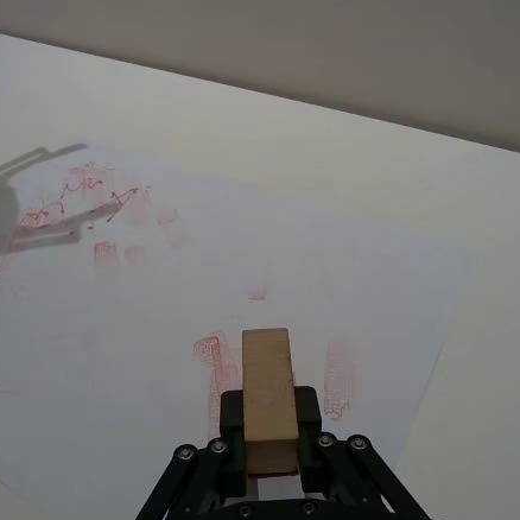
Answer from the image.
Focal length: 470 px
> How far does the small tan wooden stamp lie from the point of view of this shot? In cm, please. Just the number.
17
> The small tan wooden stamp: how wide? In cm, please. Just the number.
2
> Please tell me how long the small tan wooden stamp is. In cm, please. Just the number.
5
